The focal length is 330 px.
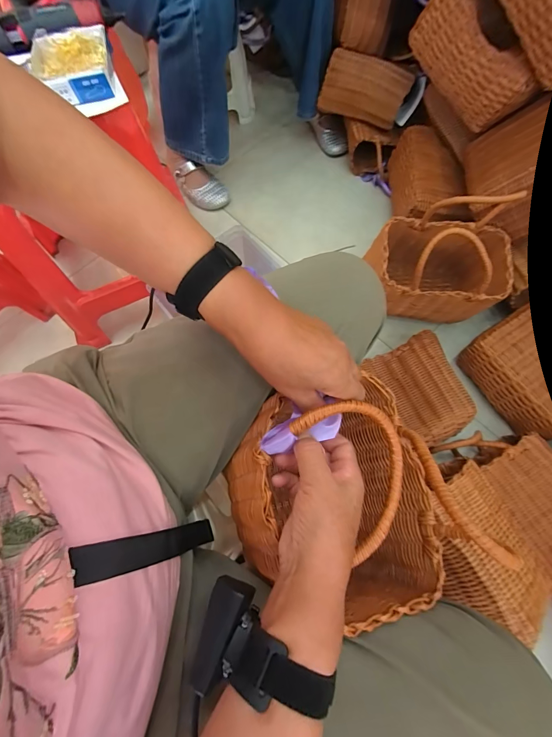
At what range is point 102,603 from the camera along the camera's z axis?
23.0 cm

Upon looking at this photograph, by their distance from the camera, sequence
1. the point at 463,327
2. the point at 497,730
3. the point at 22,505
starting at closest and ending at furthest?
1. the point at 22,505
2. the point at 497,730
3. the point at 463,327

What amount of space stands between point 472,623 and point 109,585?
342mm

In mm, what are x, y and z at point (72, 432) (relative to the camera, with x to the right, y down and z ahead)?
(-179, 57, 294)

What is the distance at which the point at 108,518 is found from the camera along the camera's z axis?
10.13 inches

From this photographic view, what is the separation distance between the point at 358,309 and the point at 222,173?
0.861m

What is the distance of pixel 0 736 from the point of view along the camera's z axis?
0.136 metres

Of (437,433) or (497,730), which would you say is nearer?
(497,730)

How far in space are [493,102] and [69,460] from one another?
967mm

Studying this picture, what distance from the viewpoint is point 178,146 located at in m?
0.908

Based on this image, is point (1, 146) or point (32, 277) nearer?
point (1, 146)

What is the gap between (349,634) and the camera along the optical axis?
0.302 metres

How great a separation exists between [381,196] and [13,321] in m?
1.068

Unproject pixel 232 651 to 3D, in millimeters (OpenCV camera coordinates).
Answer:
(-32, 207, 245)

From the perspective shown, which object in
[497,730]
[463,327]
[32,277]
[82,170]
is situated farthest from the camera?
[463,327]

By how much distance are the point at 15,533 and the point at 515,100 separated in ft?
3.336

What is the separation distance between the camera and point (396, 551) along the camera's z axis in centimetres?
42.8

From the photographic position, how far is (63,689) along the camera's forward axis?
19.0 cm

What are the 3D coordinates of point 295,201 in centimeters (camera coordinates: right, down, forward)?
(5.8, -50.0, 100.2)

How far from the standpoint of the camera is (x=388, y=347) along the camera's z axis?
2.783 feet

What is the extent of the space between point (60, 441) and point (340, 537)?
0.241 metres

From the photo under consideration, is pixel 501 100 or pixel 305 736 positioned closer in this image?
pixel 305 736

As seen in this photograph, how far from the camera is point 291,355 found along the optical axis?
0.273 metres
